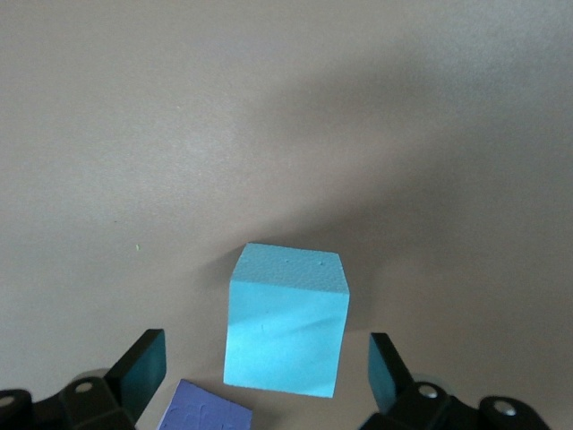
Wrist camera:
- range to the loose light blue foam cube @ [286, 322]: 17.4 centimetres
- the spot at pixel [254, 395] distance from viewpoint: 25.6 centimetres
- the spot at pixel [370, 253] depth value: 22.5 centimetres
